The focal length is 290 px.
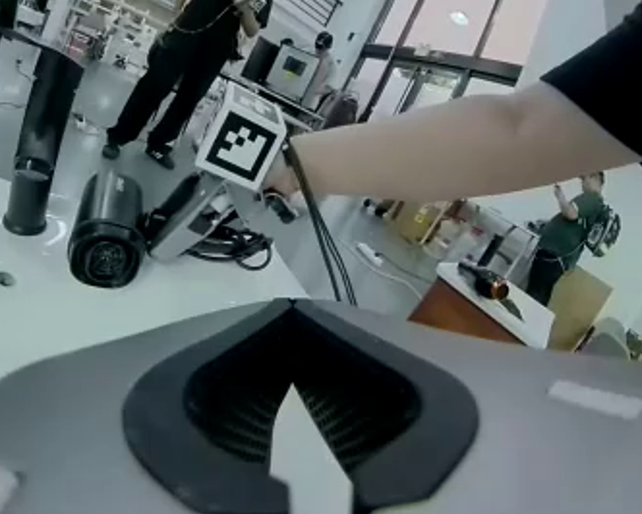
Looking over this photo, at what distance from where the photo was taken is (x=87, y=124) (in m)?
1.408

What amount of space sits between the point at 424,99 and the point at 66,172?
4.565m

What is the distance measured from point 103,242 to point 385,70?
531.0 cm

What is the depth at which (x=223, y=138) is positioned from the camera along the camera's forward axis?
0.217 m

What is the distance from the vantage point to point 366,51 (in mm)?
4524

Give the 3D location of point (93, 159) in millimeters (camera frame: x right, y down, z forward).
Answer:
(-1188, -438, 1196)

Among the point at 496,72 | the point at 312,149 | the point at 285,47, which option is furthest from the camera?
the point at 496,72

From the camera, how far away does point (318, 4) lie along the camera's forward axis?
4282 mm

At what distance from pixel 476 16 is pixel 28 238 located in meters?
5.377

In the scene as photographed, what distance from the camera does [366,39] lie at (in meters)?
4.418

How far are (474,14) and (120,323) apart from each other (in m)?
5.382

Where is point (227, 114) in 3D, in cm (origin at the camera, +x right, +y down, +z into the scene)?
(-7.6, -11.2, 20.7)

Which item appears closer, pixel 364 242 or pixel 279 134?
pixel 279 134

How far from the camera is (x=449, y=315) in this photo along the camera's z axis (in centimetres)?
92.8

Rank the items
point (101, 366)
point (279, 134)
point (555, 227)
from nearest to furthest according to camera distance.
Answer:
point (101, 366)
point (279, 134)
point (555, 227)

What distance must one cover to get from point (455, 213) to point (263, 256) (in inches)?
131.07

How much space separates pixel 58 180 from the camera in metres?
0.936

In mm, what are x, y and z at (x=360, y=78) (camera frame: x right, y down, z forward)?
(814, -3218, 4658)

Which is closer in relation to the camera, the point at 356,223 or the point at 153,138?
the point at 153,138

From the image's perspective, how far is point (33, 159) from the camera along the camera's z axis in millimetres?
132

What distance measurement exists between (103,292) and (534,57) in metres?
4.411

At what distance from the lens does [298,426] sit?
26.1cm
